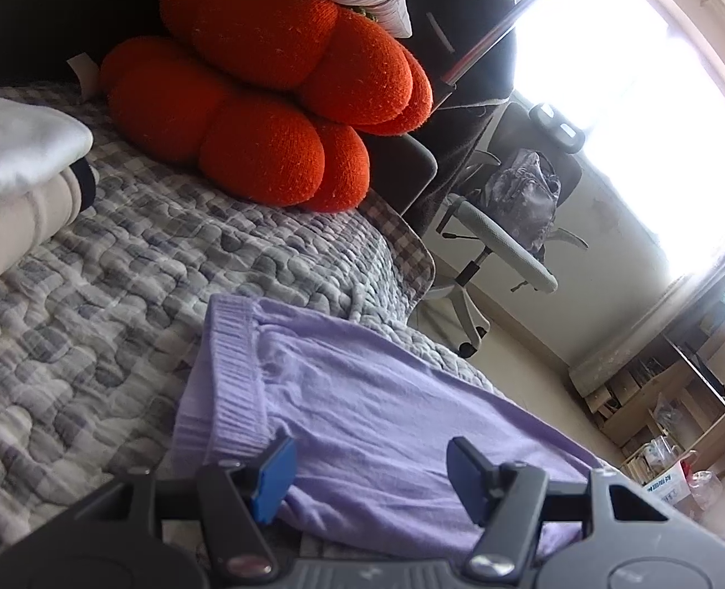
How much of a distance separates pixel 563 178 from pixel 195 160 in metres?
1.734

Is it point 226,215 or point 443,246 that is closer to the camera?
point 226,215

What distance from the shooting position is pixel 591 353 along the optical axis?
7.348 ft

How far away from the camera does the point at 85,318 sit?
0.550ft

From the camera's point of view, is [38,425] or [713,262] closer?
[38,425]

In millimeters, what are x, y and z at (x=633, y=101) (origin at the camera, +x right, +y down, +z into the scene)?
(1494, -1146, 1786)

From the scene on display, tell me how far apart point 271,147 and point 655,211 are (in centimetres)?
246.0

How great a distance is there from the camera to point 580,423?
6.219 feet

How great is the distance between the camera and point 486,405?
0.961ft

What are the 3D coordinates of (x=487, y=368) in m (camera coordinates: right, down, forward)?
(0.508, 0.292, 1.614)

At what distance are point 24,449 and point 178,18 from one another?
41.1 centimetres

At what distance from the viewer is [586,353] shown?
2.289 meters

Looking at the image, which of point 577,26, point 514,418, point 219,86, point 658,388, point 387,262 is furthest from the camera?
point 658,388

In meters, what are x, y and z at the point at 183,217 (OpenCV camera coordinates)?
(-0.127, -0.058, 0.274)

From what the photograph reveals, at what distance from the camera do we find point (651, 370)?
1.997 m

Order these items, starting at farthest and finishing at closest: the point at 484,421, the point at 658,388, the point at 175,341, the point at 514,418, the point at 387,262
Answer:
the point at 658,388
the point at 387,262
the point at 514,418
the point at 484,421
the point at 175,341

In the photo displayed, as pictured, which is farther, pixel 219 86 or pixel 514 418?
pixel 219 86

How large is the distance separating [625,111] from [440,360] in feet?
7.675

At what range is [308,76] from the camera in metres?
0.355

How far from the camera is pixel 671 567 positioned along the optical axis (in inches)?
1.69

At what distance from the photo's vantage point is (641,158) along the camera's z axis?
6.203 ft

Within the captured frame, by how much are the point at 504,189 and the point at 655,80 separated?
145.8cm

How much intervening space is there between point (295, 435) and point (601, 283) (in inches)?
95.89
